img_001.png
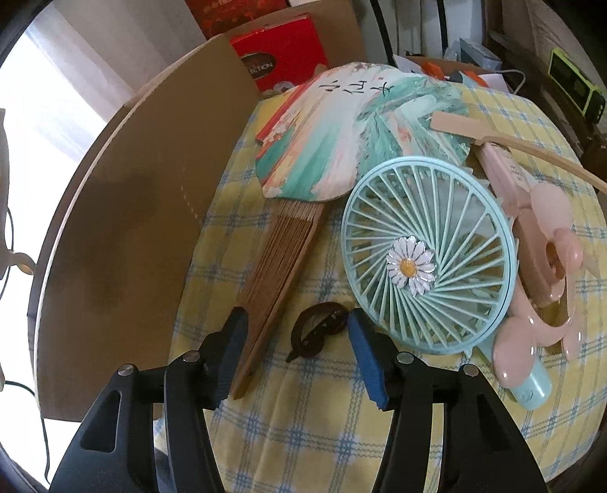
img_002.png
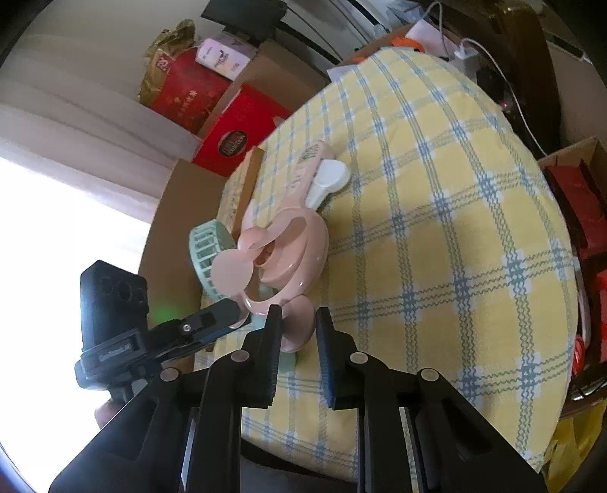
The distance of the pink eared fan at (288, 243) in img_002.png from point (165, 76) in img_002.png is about 73.7cm.
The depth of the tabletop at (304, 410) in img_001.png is 11.0cm.
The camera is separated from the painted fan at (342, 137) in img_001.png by 15.8cm.
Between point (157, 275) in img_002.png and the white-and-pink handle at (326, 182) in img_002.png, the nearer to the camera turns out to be the white-and-pink handle at (326, 182) in img_002.png.
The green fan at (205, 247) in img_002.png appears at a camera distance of 18.7cm.
